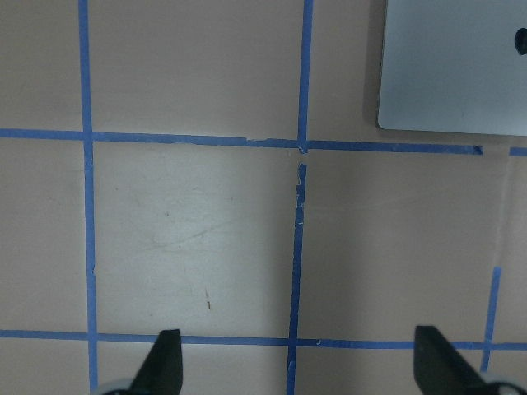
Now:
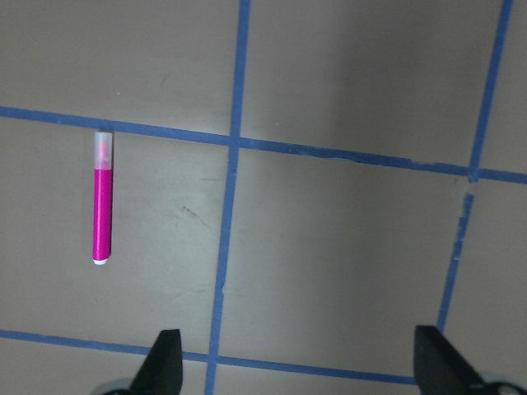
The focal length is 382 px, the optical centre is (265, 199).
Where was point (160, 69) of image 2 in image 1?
[15, 79]
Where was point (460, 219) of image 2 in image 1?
[297, 187]
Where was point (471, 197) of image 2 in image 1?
[304, 166]
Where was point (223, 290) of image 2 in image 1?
[94, 271]
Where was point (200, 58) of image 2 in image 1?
[49, 67]
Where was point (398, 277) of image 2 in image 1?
[252, 246]
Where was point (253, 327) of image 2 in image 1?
[127, 305]
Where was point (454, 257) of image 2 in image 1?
[298, 222]
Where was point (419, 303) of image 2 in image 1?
[275, 268]
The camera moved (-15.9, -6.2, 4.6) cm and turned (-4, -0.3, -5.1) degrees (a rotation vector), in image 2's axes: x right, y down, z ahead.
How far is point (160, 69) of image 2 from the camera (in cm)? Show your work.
Same point in image 1: (15, 79)
Lens distortion: small
Without the rotation = (15, 79) rotated by (4, 0.3, 5.1) degrees = (24, 27)
Disparity in x = 24 - 160 = -136 px
Pixels from centre = 24 - 265 = -241 px
Depth = (focal length × move right - pixels from centre × move ahead) / disparity = (382 × (-15.9) - (-241) × 4.6) / (-136) = (-6073.8 - (-1108.6)) / (-136) = -4965.2 / (-136) = 36.5 cm
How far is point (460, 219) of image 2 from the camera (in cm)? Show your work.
Same point in image 1: (297, 187)
Lens distortion: small
Without the rotation = (297, 187) rotated by (4, 0.3, 5.1) degrees = (301, 163)
Disparity in x = 301 - 460 = -159 px
Pixels from centre = 301 - 265 = 36 px
Depth = (focal length × move right - pixels from centre × move ahead) / disparity = (382 × (-15.9) - 36 × 4.6) / (-159) = (-6073.8 - 165.6) / (-159) = -6239.4 / (-159) = 39.2 cm
